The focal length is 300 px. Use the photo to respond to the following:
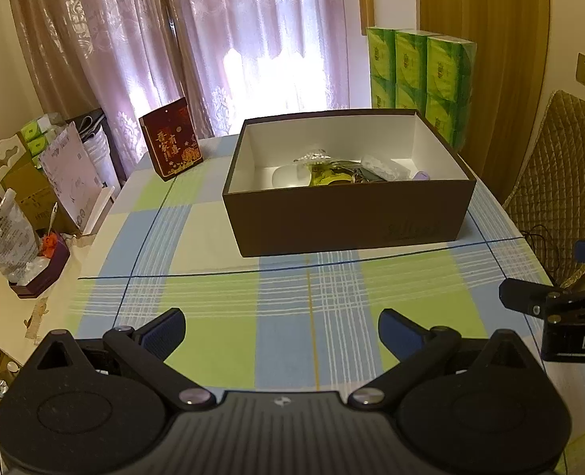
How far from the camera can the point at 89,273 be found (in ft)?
1.48

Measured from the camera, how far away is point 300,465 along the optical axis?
4.1 centimetres

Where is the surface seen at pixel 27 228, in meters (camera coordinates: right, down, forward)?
(-1.039, -0.038, 0.820)

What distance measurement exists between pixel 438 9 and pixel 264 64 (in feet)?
3.37

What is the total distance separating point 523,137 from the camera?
77.0 cm

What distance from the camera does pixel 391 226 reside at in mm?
405

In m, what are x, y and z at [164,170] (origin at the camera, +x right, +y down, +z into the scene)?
(-0.285, -0.151, 0.609)

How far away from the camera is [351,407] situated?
5.7 centimetres

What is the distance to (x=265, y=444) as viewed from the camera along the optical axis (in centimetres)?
4.6

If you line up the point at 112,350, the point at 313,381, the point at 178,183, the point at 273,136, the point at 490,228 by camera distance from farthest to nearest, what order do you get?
the point at 178,183, the point at 273,136, the point at 490,228, the point at 313,381, the point at 112,350

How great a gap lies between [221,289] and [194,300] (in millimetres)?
43

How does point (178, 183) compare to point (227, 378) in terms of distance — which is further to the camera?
point (178, 183)

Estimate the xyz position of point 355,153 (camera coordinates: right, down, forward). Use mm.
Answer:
(132, -174, 591)

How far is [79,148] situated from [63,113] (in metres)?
0.61

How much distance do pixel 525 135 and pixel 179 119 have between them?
1.09 metres

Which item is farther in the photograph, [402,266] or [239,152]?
[239,152]

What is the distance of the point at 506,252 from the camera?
15.66 inches

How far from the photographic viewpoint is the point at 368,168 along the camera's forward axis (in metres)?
0.54

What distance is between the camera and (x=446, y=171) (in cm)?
43.6

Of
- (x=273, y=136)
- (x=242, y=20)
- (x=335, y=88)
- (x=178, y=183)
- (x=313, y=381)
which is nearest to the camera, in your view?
(x=313, y=381)

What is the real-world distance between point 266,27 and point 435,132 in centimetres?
119.7

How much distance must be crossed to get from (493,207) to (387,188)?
0.29 m

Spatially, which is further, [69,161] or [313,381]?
[69,161]
